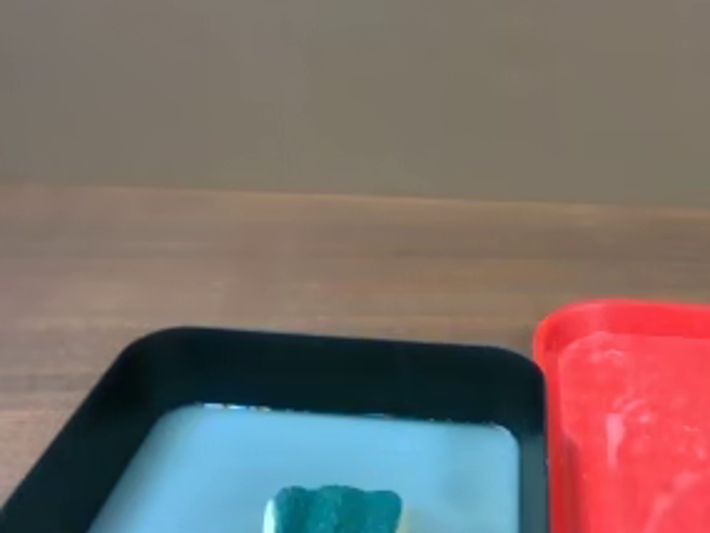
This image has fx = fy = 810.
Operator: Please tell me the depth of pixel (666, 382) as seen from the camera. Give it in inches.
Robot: Approx. 15.5 in
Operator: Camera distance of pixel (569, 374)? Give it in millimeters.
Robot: Approx. 402 mm
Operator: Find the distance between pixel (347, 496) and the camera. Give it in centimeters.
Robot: Approx. 29.5 cm
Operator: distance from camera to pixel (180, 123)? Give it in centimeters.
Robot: Approx. 62.7 cm
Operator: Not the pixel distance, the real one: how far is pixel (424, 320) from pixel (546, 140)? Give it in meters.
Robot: Approx. 0.205 m
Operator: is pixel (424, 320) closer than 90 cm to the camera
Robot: Yes
